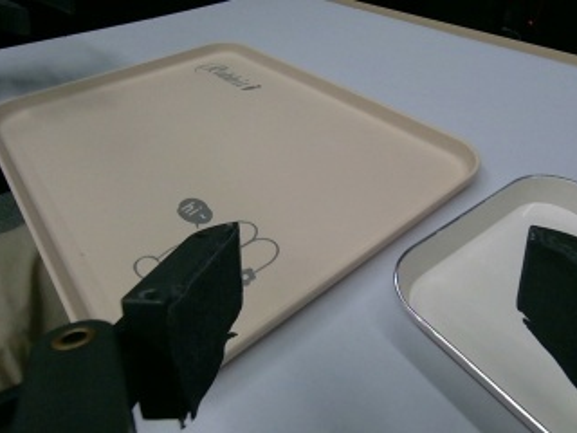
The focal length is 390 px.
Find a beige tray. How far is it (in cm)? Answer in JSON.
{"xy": [231, 154], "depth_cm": 31.4}
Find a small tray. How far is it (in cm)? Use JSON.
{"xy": [464, 235], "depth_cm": 23.1}
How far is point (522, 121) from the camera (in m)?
0.34
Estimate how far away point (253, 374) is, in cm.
18.0
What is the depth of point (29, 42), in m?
0.57
